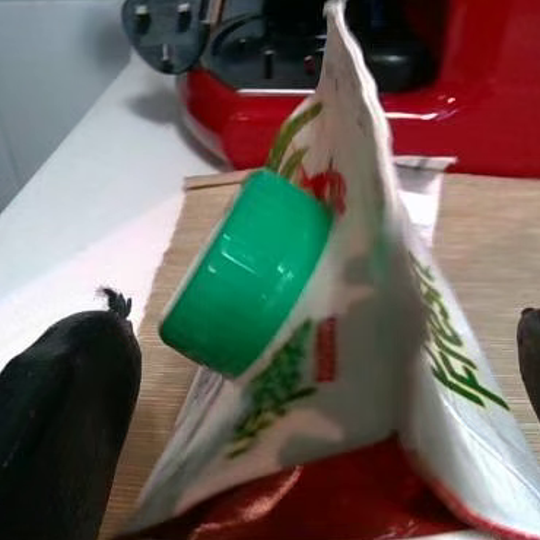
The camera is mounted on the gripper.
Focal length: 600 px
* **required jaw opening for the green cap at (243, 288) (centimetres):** 1.6
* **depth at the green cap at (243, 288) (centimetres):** 9.2
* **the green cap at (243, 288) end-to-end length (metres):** 0.033
